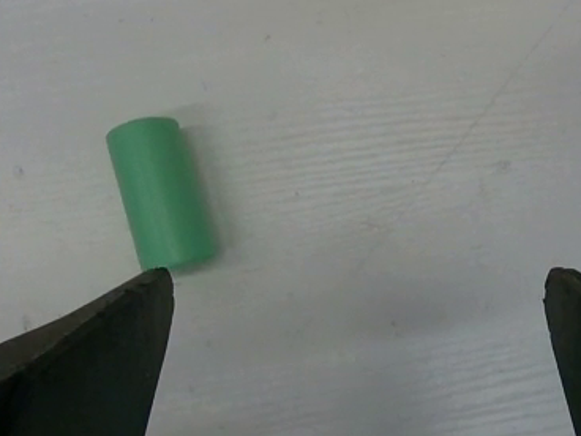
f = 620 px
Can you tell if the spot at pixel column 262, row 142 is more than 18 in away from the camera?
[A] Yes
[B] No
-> B
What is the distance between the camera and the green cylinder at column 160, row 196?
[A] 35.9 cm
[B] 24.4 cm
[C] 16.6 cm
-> B
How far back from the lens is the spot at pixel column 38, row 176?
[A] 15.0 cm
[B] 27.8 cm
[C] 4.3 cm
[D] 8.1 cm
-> B
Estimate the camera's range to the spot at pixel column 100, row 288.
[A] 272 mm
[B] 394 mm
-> A
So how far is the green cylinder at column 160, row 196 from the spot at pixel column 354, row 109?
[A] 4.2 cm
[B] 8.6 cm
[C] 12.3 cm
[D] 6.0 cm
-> B
